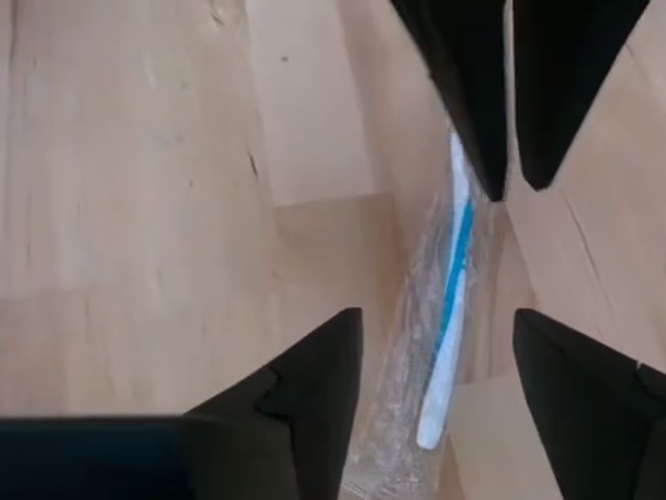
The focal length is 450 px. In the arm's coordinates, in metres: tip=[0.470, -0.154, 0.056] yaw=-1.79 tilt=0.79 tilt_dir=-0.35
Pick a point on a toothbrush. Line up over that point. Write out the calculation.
Toothbrush: pixel (434, 403)
Spot straight below the gripper: (410, 371)
Error right in the picture ≈ 0.009 m
Error up in the picture ≈ -0.010 m
Picture right, in the arm's axes = (cos(yaw), sin(yaw)) = (cos(-1.79), sin(-1.79)) = (-0.217, -0.976)
Picture up, in the arm's axes = (-sin(yaw), cos(yaw)) = (0.976, -0.217)
Move = error right · picture right + error up · picture up = 0.009 · (-0.217, -0.976) + (-0.010) · (0.976, -0.217) = (-0.012, -0.007) m
Goal = tip + move = (0.470, -0.154) + (-0.012, -0.007) = (0.458, -0.161) m
Distance to move = √((-0.012)² + (-0.007)²) = 0.014 m
Already lined up (within 0.02 m)? 0.014 < 0.02, so yes
